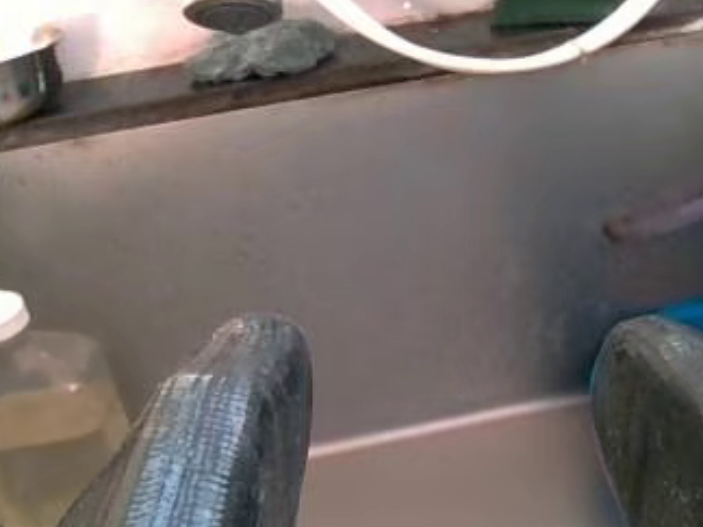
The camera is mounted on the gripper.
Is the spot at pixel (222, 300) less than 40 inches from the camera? Yes.
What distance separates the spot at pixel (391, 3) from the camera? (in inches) Roughly 17.7 inches.
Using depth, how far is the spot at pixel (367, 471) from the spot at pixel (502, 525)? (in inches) Roughly 3.5 inches.
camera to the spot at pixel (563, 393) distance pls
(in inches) Roughly 20.7 inches.
